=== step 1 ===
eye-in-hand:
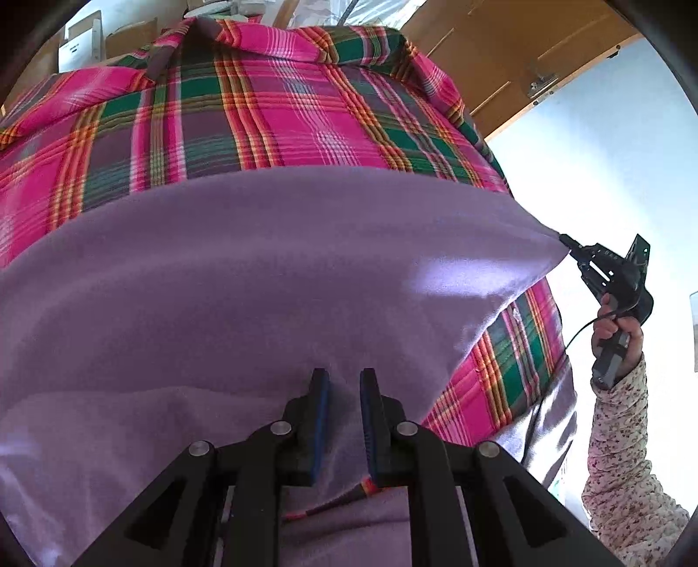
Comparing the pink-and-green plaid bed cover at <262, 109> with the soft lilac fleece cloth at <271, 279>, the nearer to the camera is the soft lilac fleece cloth.
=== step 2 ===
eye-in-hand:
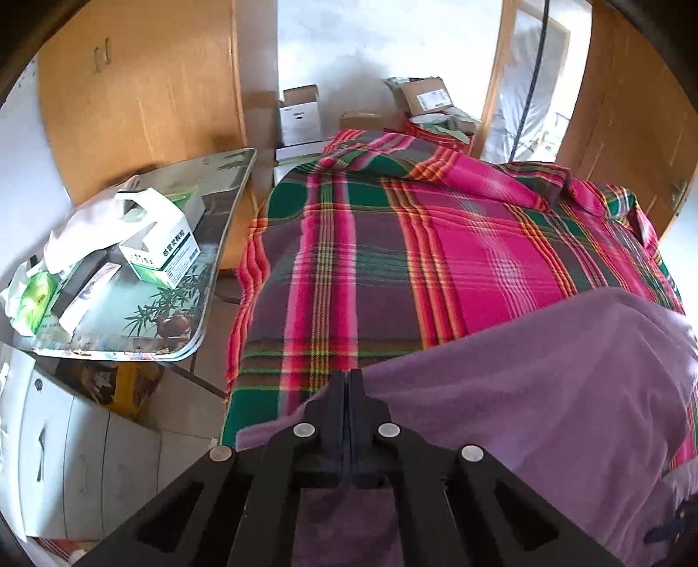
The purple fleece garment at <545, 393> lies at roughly 11.3cm from the camera.
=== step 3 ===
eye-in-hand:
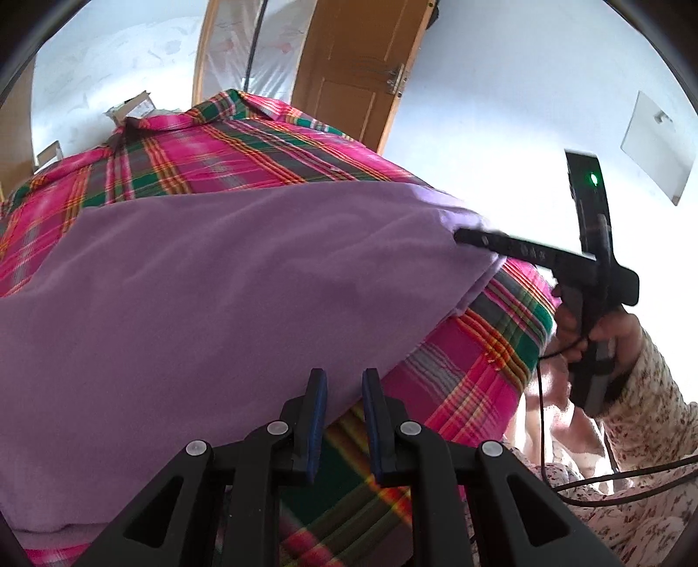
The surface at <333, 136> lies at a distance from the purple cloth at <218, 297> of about 50.5cm.
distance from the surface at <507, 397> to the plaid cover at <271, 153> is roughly 41.8cm
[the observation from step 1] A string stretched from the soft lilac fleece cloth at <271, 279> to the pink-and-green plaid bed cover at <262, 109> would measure 15.9cm.
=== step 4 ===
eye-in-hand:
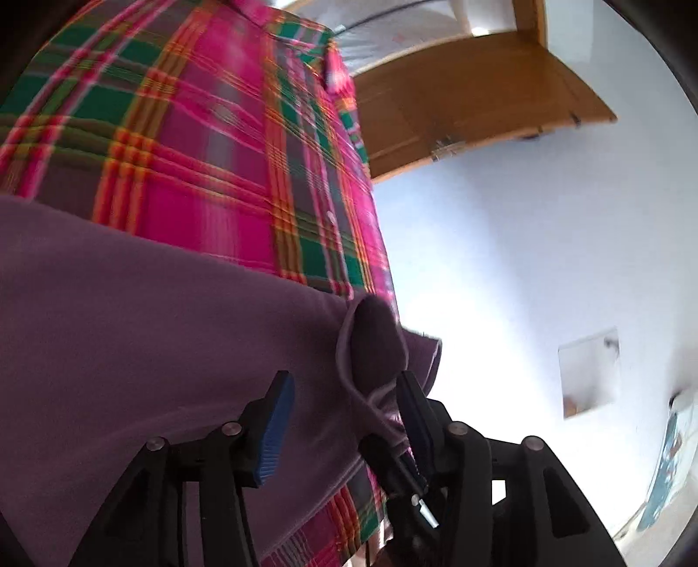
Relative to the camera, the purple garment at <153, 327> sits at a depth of 8.3cm.
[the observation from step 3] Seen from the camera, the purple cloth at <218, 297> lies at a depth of 14.1cm.
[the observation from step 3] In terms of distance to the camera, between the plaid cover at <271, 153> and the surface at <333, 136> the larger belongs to the surface at <333, 136>.
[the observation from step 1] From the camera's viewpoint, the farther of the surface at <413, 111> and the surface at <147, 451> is the surface at <413, 111>.
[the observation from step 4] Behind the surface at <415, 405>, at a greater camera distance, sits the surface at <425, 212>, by 127.2cm.
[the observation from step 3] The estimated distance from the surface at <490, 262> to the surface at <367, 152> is 34.0cm.
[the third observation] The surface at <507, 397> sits 15.8cm from the camera.
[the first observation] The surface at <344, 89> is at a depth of 22.7cm.
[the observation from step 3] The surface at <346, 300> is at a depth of 16.4cm.
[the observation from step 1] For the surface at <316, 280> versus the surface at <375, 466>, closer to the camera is the surface at <375, 466>.
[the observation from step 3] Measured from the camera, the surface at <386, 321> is 16.5cm away.
